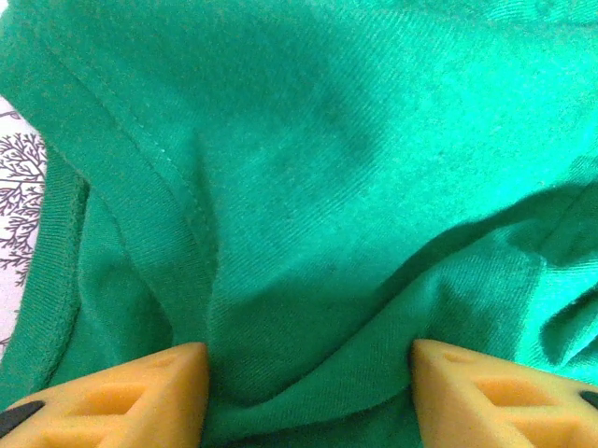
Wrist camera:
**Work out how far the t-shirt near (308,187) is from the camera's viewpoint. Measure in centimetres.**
8.2

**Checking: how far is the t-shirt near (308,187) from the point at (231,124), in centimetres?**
2.4

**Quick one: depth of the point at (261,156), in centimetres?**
8.4

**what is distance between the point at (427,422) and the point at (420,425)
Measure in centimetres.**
0.7

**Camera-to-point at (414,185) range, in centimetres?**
8.6

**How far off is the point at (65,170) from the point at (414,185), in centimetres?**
9.6

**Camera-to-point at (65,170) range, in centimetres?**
10.3

